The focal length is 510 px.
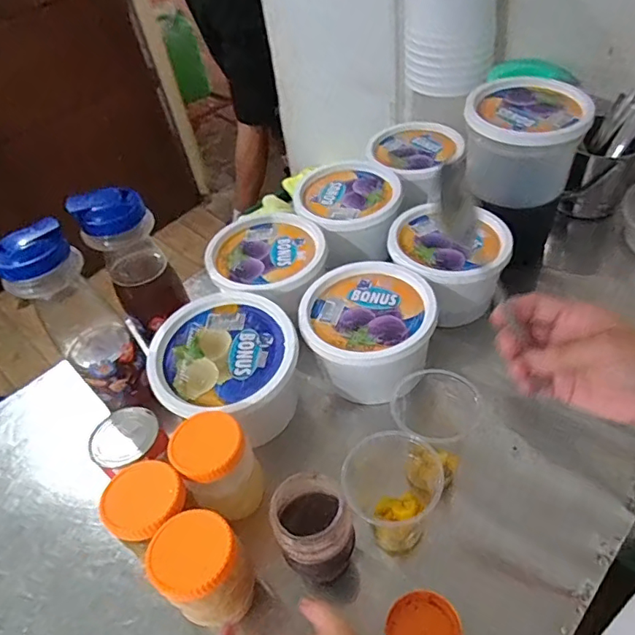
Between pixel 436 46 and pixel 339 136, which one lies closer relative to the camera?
pixel 436 46

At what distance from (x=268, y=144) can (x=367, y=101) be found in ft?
3.03

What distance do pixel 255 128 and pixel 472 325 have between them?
1.79 m

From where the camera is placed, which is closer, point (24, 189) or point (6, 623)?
point (6, 623)

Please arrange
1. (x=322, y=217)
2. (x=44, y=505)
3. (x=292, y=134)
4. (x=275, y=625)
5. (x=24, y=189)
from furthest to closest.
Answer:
(x=24, y=189)
(x=292, y=134)
(x=322, y=217)
(x=44, y=505)
(x=275, y=625)

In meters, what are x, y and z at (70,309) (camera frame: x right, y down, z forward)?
(-0.321, -0.007, 0.708)

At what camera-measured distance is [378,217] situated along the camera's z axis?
31.52 inches

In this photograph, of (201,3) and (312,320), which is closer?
(312,320)

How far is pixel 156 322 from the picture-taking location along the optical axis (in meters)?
0.70

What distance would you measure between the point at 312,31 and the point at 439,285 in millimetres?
1039

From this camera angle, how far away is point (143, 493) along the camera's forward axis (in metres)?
0.47

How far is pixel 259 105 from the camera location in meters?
2.19

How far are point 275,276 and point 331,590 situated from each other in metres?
0.41

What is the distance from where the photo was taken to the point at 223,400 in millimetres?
588

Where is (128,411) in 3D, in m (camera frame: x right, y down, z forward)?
(-0.208, 0.107, 0.585)

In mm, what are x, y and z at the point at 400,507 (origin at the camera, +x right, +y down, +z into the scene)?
(88, 200, 512)

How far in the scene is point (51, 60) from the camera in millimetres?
2248

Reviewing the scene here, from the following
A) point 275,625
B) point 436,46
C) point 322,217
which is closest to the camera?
point 275,625

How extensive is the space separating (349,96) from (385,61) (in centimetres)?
23.7

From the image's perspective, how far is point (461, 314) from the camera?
2.400 feet

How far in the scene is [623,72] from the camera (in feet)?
3.05

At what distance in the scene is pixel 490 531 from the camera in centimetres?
55.0

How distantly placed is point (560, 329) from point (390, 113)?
121.8cm
